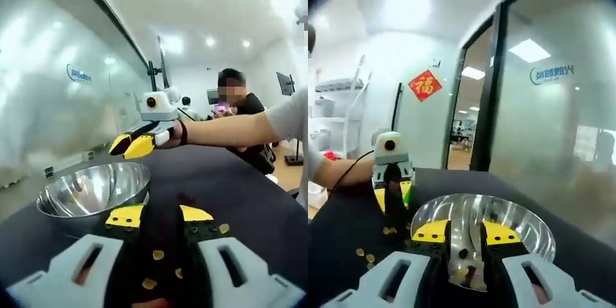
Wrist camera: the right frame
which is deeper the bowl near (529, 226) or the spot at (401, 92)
The spot at (401, 92), by depth.
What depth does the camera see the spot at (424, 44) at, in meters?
It's about 1.430 meters away.
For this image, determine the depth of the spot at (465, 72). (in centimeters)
Somewhere near 167.9 centimeters.
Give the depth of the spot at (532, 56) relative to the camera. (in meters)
0.484 meters, roughly.
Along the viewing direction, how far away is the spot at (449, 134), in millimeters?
Roughly 1728 millimeters from the viewpoint.
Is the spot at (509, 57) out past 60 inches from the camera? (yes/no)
No
